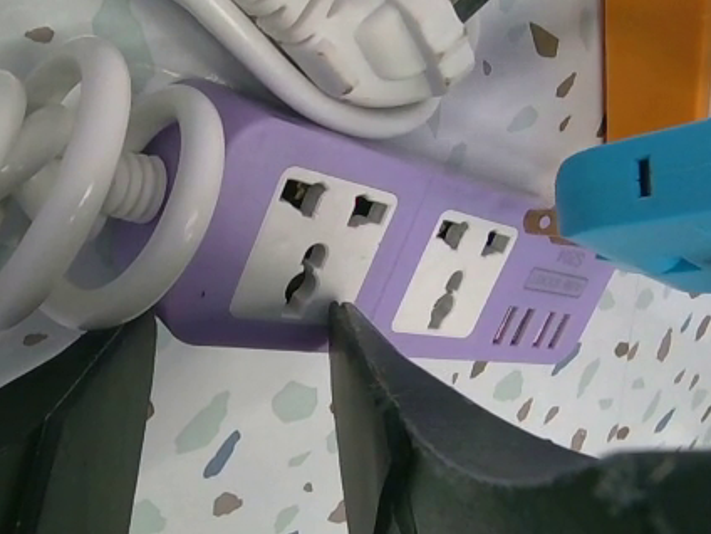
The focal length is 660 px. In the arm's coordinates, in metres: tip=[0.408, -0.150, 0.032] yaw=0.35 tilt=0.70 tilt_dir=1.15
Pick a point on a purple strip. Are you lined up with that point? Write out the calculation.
Purple strip: pixel (399, 240)
Spot straight below the gripper: (239, 311)
Gap right in the picture ≈ 0.036 m
Gap up in the picture ≈ 0.014 m
Picture right, in the arm's axes = (cos(yaw), sin(yaw)) = (cos(0.35), sin(0.35)) = (0.939, 0.343)
Picture up, in the arm's axes = (-sin(yaw), cos(yaw)) = (-0.343, 0.939)
Move = gap right · picture right + gap up · picture up = 0.036 · (0.939, 0.343) + 0.014 · (-0.343, 0.939) = (0.029, 0.025) m
Target = tip + move = (0.408, -0.150) + (0.029, 0.025) = (0.437, -0.125) m
Distance to move = √(0.029² + 0.025²) = 0.038 m
Lined up (within 0.02 m)? 0.038 ≥ 0.02, so no
